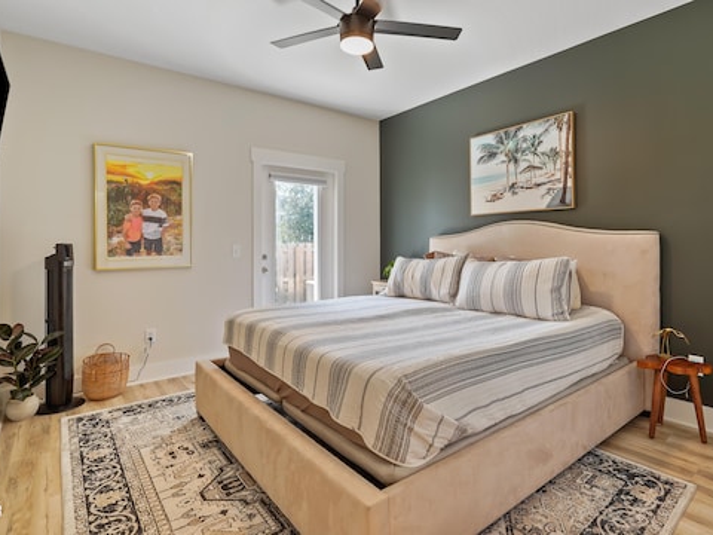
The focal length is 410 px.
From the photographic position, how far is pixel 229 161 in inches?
152

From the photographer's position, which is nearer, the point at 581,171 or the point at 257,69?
the point at 581,171

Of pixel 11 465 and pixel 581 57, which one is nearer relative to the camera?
pixel 11 465

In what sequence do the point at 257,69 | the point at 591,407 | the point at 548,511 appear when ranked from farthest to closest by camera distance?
the point at 257,69
the point at 591,407
the point at 548,511

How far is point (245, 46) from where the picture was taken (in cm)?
311

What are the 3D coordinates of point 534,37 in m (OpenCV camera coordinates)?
(1.28, -1.65, 2.85)

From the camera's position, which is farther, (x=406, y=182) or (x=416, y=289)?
(x=406, y=182)

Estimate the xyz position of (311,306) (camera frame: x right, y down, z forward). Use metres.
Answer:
(-0.29, 0.27, 2.80)

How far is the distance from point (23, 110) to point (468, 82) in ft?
11.4

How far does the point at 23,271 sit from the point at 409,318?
8.95ft

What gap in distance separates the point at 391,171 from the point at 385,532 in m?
4.02

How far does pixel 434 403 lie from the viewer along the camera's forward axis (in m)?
1.39

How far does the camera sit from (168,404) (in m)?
2.96

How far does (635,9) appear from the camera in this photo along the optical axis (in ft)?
8.07

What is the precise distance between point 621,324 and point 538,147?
4.95 ft

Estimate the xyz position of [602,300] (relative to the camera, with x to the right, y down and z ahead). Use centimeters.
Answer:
(170, 23, 270)

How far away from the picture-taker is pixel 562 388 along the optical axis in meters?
1.93

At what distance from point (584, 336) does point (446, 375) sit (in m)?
1.14

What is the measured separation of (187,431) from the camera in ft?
8.28

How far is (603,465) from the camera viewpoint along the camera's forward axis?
198 cm

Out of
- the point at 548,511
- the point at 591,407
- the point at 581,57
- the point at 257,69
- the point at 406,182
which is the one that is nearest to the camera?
the point at 548,511

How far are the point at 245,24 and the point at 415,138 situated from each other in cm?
214

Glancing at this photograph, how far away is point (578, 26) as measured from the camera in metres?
2.68
